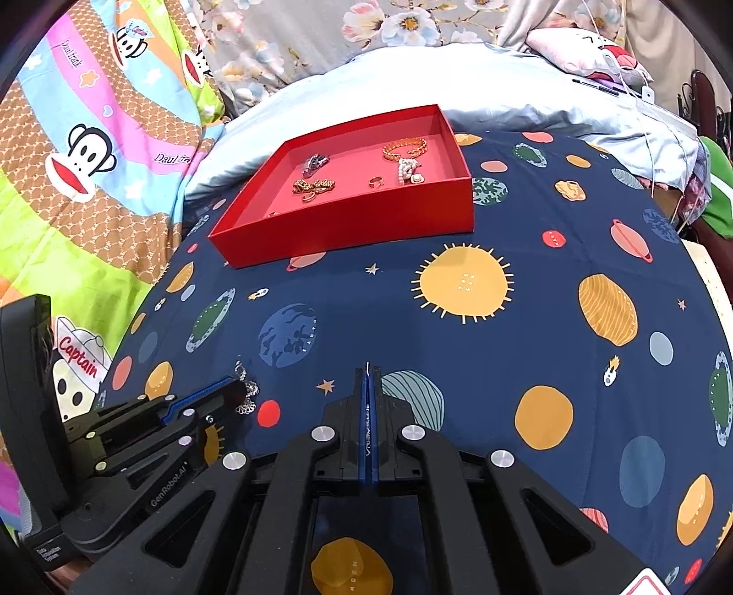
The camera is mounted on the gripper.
Does the spot at pixel <323, 341> appear deeper in the image than the spot at pixel <542, 108>? Format: JSON Answer: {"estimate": false}
Looking at this photo, what's the depth of the spot at pixel <544, 249> in centimetres? Format: JSON Answer: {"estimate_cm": 18.3}
Tell me the distance from the viewpoint to the spot at pixel <280, 281>. [centimetres] Format: JSON Answer: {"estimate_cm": 24.1}
What's the depth to the spot at pixel <494, 353> in centimetres? Format: JSON Answer: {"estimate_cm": 15.2}
The spot at pixel <446, 517> is how far from the camera in centimetres? Format: JSON Answer: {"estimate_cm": 4.6}
The spot at pixel <251, 451> is how far from the camera in centimetres? Format: JSON Answer: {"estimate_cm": 15.7}
Please give distance of the spot at pixel <494, 353> from the spot at pixel <280, 281>. [centimetres] Format: JSON Answer: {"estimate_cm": 18.1}
